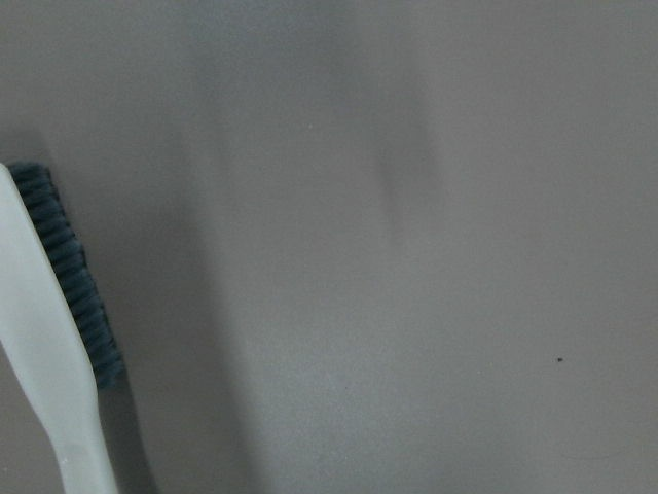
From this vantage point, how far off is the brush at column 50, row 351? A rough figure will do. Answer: 25 cm
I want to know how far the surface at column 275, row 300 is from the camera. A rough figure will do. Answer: 31 cm
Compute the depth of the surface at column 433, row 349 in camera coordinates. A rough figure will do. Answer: 32 cm
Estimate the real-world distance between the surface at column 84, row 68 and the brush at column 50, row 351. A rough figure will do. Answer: 17 cm
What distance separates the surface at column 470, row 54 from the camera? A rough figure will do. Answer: 30 cm
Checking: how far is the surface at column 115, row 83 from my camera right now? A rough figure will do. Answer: 29 cm
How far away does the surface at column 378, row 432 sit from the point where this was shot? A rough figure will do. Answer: 32 cm
